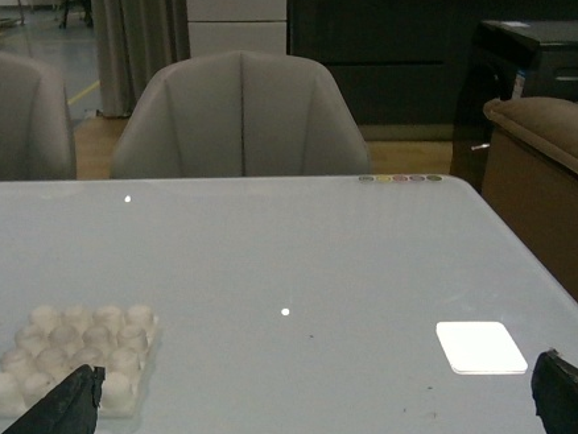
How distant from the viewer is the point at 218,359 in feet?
1.597

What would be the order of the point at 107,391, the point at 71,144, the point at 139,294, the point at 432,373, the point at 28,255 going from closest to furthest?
the point at 107,391 → the point at 432,373 → the point at 139,294 → the point at 28,255 → the point at 71,144

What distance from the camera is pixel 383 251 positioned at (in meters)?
0.690

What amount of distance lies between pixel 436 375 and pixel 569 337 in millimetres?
160

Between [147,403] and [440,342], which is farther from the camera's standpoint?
[440,342]

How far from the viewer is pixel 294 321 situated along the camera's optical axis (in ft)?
1.799

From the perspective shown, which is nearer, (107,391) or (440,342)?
(107,391)

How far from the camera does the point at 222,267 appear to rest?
2.111ft

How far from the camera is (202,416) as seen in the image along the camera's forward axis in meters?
0.421

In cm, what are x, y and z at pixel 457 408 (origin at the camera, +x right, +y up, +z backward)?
(14.2, -16.2, -44.3)

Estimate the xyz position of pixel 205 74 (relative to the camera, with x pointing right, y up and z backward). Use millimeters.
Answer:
(-161, 271, -1015)

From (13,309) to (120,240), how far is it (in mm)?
189

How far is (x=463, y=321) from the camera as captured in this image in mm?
558

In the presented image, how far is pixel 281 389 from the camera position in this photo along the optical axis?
0.456 m

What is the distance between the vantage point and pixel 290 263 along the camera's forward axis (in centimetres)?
65.8

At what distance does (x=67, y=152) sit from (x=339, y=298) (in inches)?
24.47

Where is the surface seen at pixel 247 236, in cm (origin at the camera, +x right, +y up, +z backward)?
(-5.7, -2.8, -71.8)

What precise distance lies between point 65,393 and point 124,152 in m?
0.900

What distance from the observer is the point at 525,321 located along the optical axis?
0.561 meters

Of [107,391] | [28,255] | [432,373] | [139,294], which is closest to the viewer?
[107,391]

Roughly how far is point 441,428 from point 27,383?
352 mm

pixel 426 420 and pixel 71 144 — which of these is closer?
pixel 426 420

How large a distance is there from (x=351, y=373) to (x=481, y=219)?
39.9cm
